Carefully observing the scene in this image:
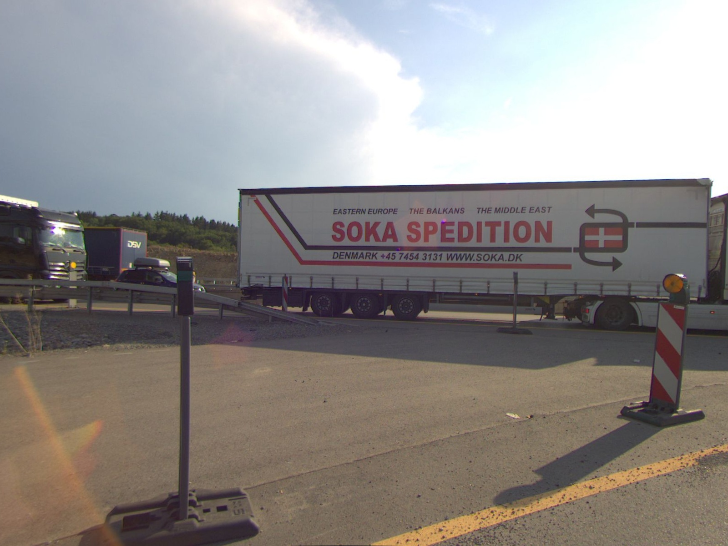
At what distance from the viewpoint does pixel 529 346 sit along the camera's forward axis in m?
8.71

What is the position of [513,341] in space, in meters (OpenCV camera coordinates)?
(3.08, 1.36, 9.36)

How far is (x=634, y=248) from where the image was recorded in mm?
12643

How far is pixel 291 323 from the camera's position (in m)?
10.6

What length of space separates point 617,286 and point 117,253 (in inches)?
1038

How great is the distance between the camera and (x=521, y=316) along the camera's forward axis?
49.4 ft

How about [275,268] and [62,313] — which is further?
[275,268]

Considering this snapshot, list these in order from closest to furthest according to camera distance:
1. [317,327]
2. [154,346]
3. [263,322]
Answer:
[154,346] < [317,327] < [263,322]

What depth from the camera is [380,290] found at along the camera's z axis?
1427 cm

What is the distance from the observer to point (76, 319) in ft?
33.9

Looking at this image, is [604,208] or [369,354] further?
[604,208]

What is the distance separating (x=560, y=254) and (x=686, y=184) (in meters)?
3.64

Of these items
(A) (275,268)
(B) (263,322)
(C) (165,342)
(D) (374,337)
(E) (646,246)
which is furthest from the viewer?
(A) (275,268)

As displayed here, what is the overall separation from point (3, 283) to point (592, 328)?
17156 millimetres

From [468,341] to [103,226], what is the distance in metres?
25.9

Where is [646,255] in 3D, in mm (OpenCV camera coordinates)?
(7743, -461, 12611)

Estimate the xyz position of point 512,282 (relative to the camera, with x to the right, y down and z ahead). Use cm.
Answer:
(368, 24, 1126)

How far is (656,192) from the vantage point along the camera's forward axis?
12553 mm

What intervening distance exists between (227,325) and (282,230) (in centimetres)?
487

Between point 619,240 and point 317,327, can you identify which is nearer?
point 317,327

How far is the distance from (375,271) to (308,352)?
6642mm

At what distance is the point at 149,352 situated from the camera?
6864mm

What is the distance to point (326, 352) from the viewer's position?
7.46m
